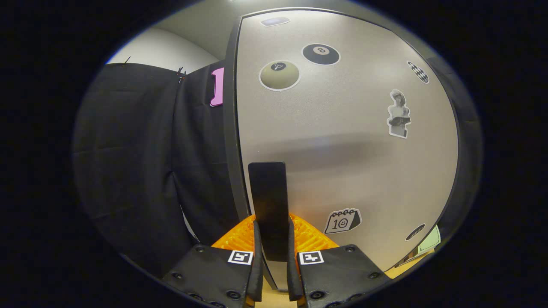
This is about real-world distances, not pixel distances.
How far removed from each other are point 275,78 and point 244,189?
0.148 meters

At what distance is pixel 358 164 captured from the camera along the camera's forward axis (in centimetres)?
12.4

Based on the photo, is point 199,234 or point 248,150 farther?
point 199,234

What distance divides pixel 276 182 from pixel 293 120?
0.073 meters

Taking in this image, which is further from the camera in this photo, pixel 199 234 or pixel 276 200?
pixel 199 234

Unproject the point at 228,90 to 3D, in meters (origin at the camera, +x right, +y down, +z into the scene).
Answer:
(-0.057, -0.093, 0.144)

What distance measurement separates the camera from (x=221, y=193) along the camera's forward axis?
74.4 cm

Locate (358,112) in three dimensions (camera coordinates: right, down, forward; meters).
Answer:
(0.084, -0.051, 0.112)

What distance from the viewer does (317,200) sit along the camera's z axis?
0.139 metres

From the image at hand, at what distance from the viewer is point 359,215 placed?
12.9 cm

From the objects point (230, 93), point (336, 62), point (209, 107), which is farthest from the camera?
point (209, 107)

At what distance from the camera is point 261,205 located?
0.113m

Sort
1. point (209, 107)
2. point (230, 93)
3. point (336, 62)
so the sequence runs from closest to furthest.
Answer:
point (336, 62) < point (230, 93) < point (209, 107)

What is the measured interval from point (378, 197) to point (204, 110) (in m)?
0.841

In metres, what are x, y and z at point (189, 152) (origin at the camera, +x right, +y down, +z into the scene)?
(-0.507, -0.030, 0.698)

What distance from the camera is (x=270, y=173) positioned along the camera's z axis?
10.7 centimetres

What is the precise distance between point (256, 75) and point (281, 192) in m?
0.149

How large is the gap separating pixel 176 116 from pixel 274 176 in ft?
2.974

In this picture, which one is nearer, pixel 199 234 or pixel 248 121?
pixel 248 121

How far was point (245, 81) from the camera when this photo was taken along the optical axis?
138 mm

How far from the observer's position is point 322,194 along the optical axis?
13.7 cm

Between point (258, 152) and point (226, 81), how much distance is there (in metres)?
0.115

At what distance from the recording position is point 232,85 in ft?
0.462
